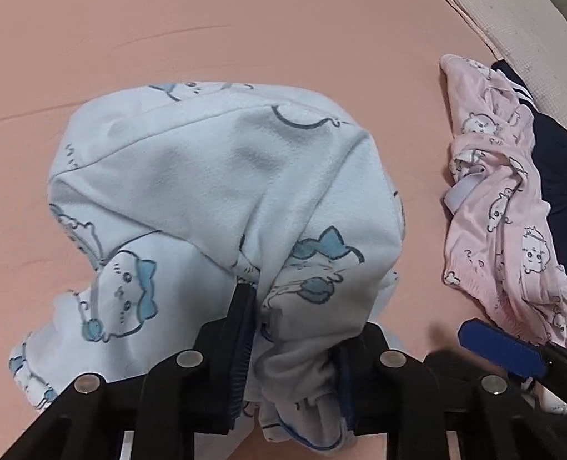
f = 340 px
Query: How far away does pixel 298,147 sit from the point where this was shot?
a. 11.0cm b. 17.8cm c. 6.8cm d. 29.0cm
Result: a
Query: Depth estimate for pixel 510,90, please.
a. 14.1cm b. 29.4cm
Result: b
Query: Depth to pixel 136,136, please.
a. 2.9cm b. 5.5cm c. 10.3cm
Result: c
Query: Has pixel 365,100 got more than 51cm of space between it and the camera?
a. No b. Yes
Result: a
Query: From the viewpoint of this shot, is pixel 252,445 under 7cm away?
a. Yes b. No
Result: b
